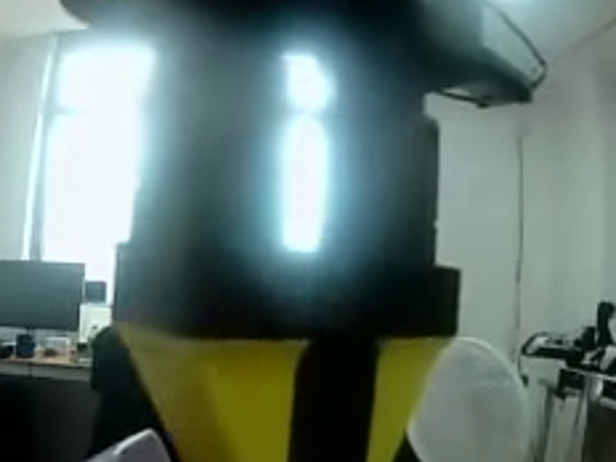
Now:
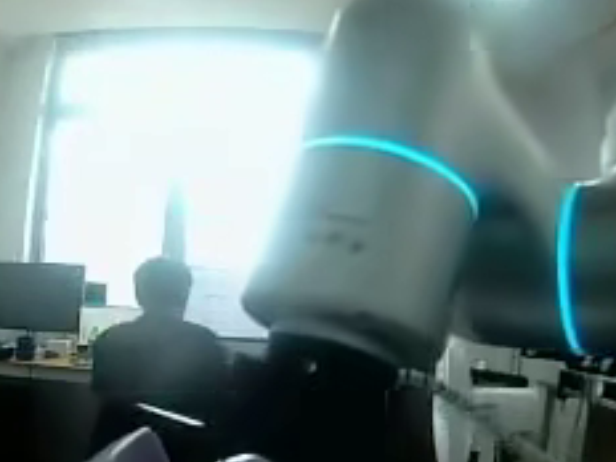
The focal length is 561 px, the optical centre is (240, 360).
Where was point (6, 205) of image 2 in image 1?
[5, 204]
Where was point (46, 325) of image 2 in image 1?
[45, 323]
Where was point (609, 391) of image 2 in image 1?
[608, 390]
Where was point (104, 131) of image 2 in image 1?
[104, 129]
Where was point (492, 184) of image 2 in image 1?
moved
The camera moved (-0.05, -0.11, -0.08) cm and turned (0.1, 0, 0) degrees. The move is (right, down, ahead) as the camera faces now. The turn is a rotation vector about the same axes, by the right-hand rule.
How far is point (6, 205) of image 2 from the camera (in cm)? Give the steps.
Same point in image 1: (5, 204)
Lens distortion: too large to triangulate
Estimated depth ≈ 279.1 cm
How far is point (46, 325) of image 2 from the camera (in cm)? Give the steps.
Same point in image 1: (45, 323)
Lens distortion: too large to triangulate
Estimated depth ≈ 254.1 cm
